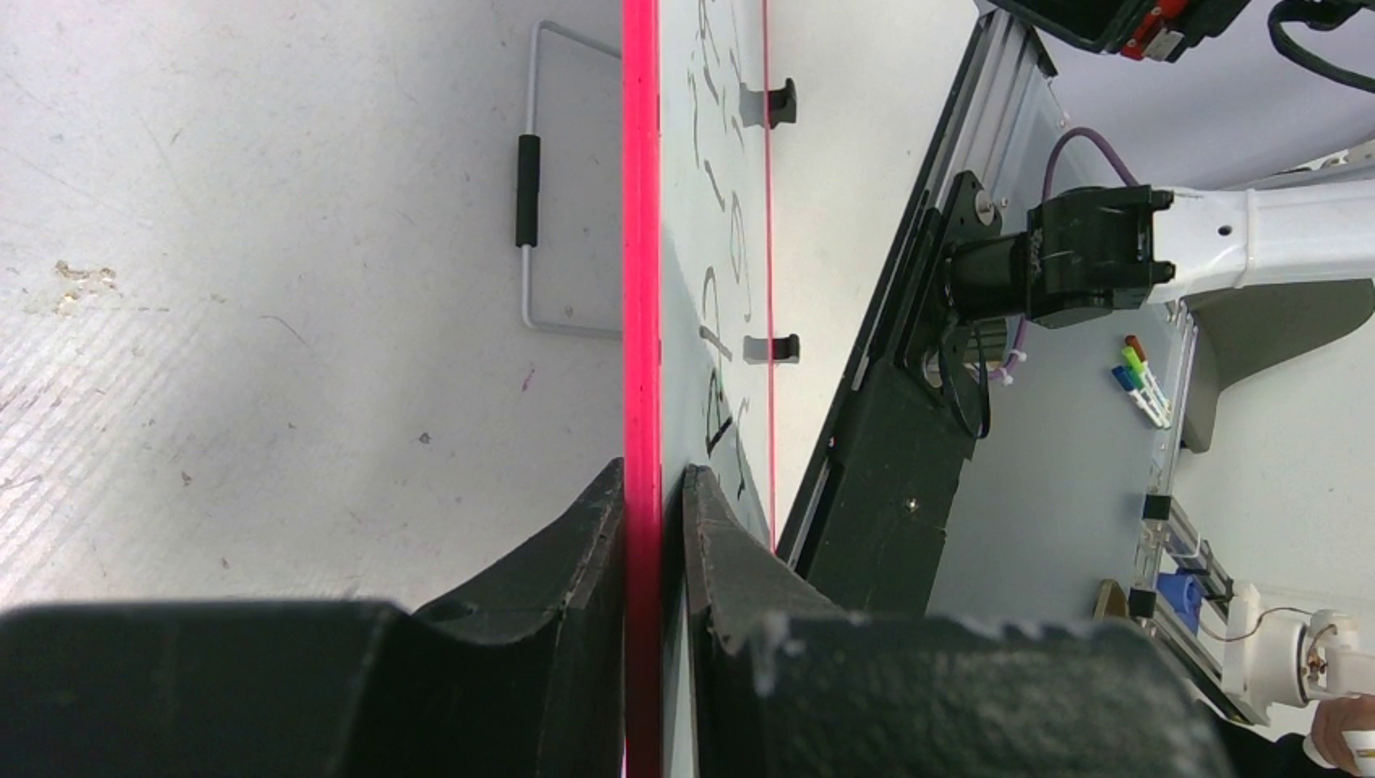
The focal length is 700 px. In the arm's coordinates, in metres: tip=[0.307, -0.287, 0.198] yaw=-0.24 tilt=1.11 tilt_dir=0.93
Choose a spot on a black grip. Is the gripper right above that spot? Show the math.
Black grip: at (527, 154)
Going straight down, the gripper lands at: (396, 464)
Gap right in the picture ≈ 0.054 m
Gap up in the picture ≈ 0.149 m
Picture right, in the arm's axes = (cos(yaw), sin(yaw)) = (cos(-0.24), sin(-0.24)) = (0.971, -0.238)
Picture up, in the arm's axes = (-sin(yaw), cos(yaw)) = (0.238, 0.971)
Move = gap right × picture right + gap up × picture up = 0.054 × (0.971, -0.238) + 0.149 × (0.238, 0.971) = (0.088, 0.132) m
Target = tip + move = (0.307, -0.287) + (0.088, 0.132) = (0.395, -0.155) m
Length of the move = √(0.088² + 0.132²) = 0.159 m
Lined up (within 0.02 m)? 0.159 ≥ 0.02, so no
